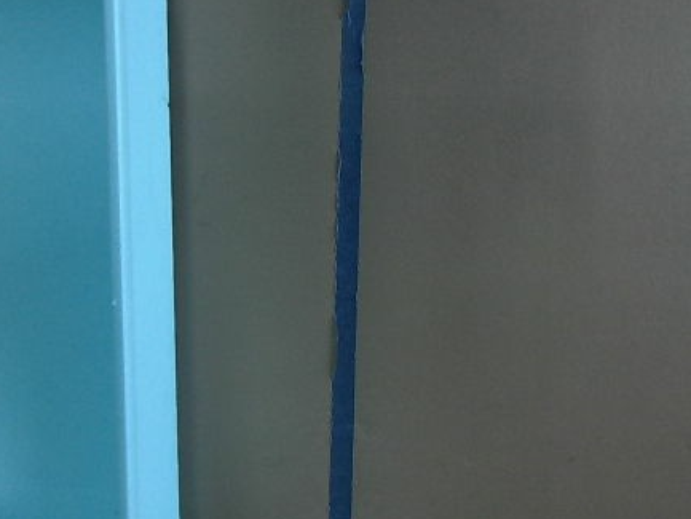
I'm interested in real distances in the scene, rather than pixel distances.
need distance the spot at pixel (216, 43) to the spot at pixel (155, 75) ~5.2 centimeters
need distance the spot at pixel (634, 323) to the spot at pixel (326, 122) ~16.9 centimeters
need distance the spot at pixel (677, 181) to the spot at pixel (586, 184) ~4.2 centimeters
